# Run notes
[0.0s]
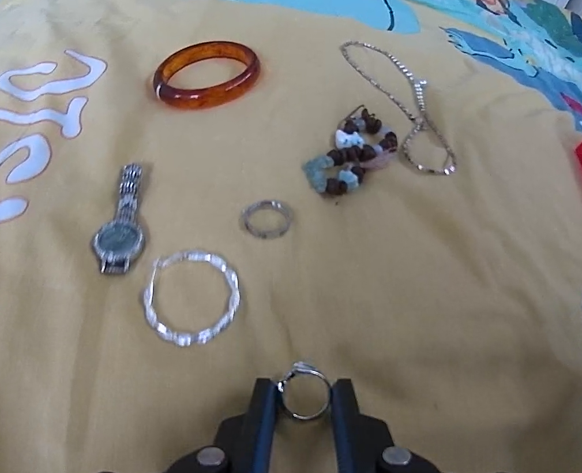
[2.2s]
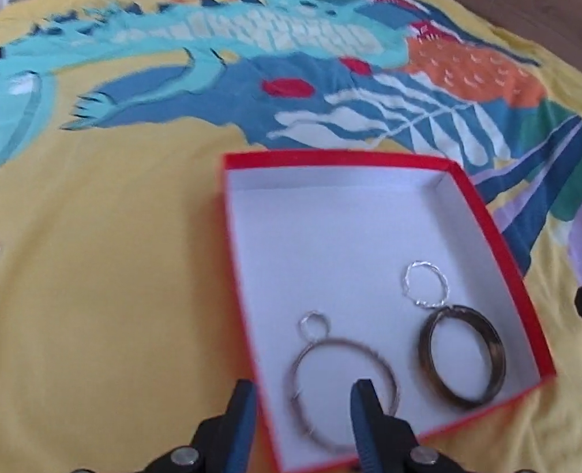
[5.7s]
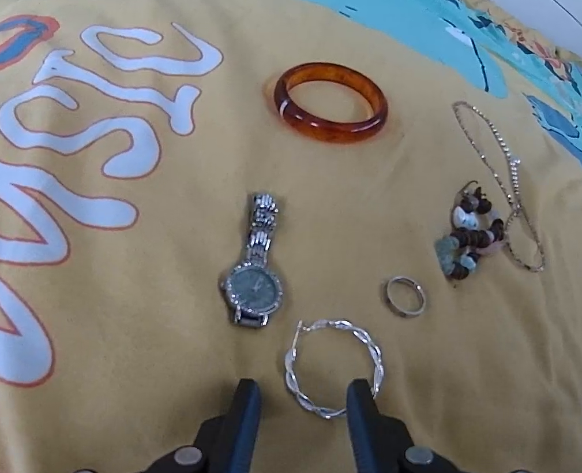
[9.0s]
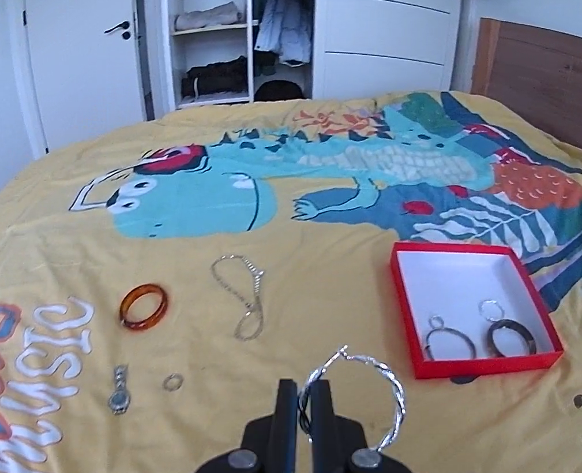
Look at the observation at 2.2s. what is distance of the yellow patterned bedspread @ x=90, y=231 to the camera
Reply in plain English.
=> Its depth is about 22.5 cm.
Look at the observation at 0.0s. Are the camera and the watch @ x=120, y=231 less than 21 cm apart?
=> Yes.
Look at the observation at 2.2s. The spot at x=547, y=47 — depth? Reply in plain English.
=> I'd say 64.2 cm.
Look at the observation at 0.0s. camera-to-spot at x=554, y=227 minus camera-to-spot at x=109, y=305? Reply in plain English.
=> The gap is 7.5 cm.
